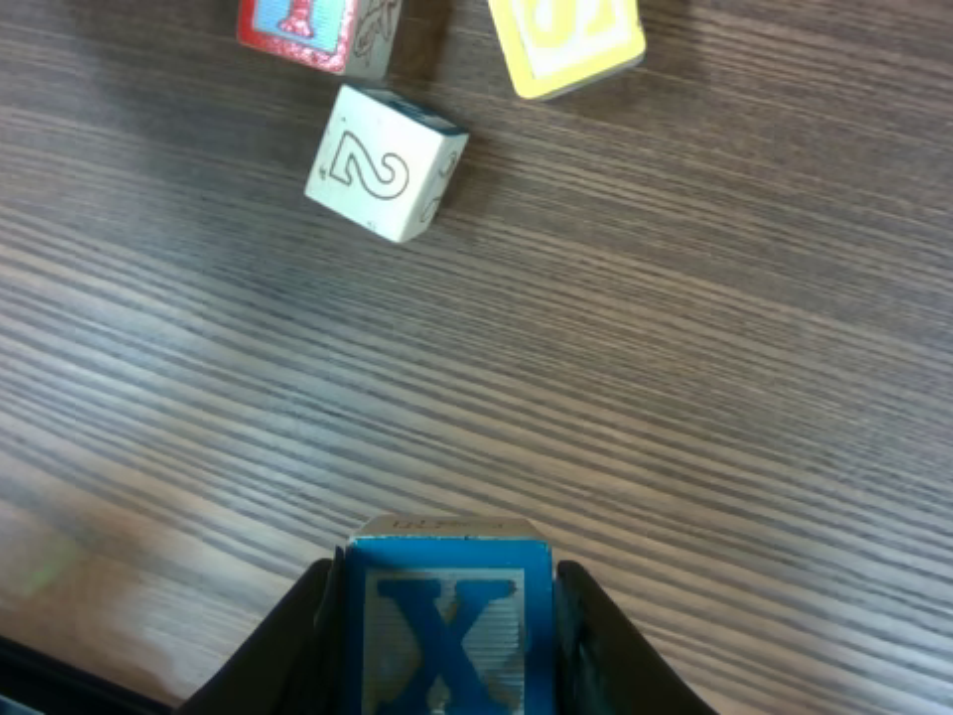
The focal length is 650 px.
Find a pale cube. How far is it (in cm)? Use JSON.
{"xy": [392, 147], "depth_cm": 15.9}
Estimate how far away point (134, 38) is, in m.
0.20
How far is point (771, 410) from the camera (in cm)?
18.9
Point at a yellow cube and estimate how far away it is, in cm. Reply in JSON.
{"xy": [572, 40], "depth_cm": 14.0}
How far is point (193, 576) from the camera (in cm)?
27.6
